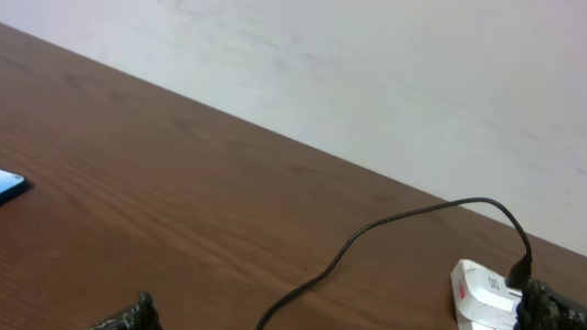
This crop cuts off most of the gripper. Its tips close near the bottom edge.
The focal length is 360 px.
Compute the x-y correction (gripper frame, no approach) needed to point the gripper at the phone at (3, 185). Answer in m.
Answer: 0.292m to the left and 0.051m down
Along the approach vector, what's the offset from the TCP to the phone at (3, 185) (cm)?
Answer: 21.7cm
